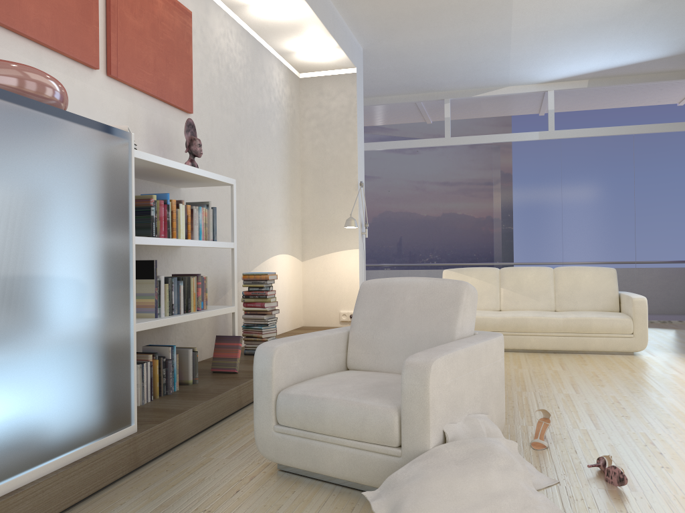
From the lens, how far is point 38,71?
2.33 meters

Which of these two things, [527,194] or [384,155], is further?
[384,155]

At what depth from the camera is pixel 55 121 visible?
2.29 metres

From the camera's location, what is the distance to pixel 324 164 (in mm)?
7119

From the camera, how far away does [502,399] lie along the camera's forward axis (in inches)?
113

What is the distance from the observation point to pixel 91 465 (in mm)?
2410

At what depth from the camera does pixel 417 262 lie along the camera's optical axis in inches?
583

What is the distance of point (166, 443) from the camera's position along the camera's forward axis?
9.67ft

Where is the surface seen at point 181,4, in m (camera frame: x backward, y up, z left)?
(-4.46, 1.90, 1.21)

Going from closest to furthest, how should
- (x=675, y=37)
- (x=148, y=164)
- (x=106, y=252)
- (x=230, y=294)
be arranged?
(x=106, y=252) → (x=148, y=164) → (x=230, y=294) → (x=675, y=37)

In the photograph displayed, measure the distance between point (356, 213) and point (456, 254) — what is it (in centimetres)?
877

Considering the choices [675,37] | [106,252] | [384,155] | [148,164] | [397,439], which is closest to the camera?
[397,439]

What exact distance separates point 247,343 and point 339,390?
102 inches

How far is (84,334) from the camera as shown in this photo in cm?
243

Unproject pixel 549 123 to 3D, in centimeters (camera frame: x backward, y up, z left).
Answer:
(-890, 199, -311)

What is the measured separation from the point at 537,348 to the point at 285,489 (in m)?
4.11

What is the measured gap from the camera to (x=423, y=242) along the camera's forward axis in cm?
1489

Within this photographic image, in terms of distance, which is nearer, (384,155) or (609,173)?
(609,173)

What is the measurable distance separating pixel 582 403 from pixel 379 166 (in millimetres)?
11019

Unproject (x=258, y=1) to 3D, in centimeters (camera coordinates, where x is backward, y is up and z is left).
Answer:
(-519, 224, 73)

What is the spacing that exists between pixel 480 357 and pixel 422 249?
40.5 ft

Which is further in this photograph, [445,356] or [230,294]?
[230,294]

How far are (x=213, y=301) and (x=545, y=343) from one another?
10.8 feet
